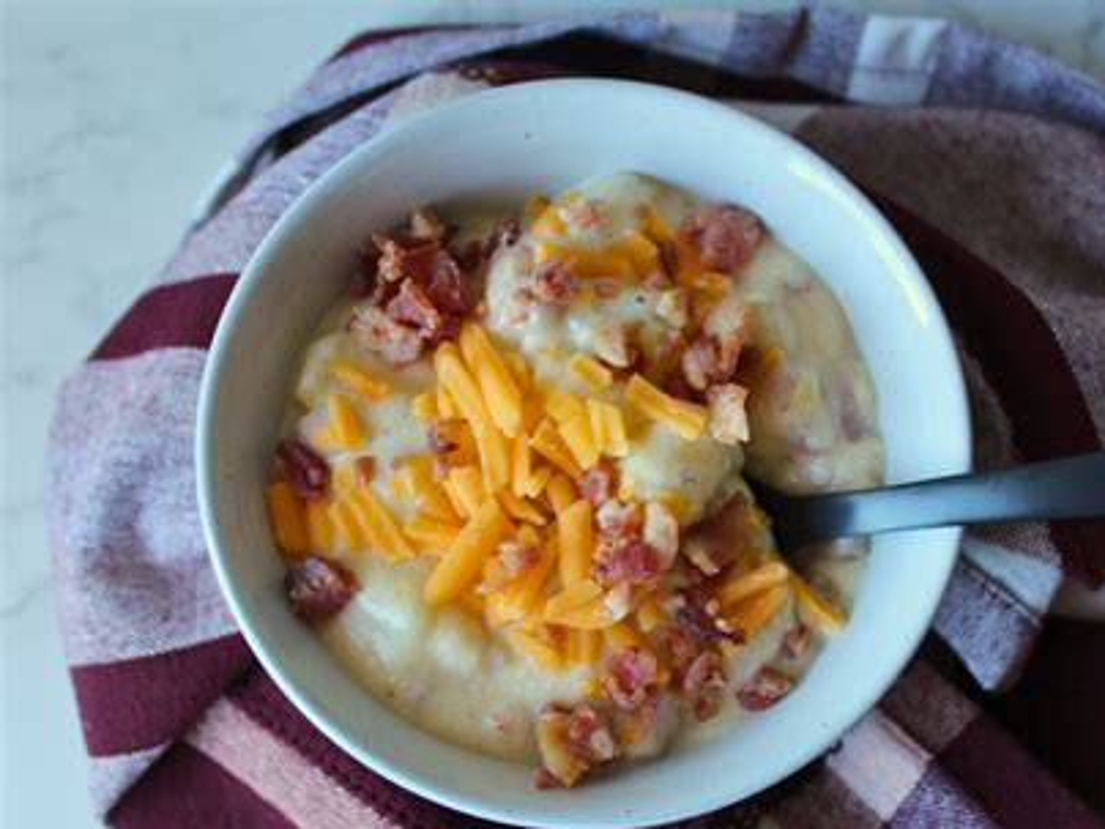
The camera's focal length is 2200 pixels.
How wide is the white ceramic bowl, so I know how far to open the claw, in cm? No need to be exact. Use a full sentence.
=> Width-wise, the white ceramic bowl comes in at 16 cm.
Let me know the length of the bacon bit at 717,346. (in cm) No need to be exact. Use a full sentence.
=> The physical length of the bacon bit at 717,346 comes to roughly 2 cm.
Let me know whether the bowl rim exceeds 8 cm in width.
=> yep
